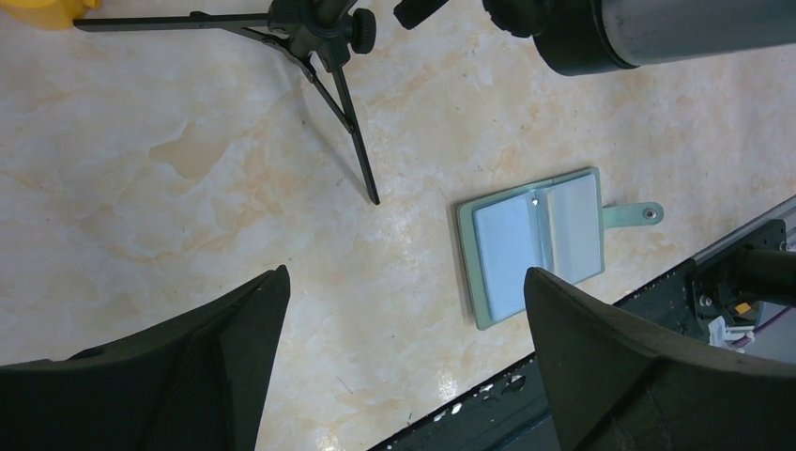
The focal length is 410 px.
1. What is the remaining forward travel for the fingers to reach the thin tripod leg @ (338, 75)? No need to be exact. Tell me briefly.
About 0.11 metres along the axis.
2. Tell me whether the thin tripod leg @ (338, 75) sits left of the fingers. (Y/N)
Y
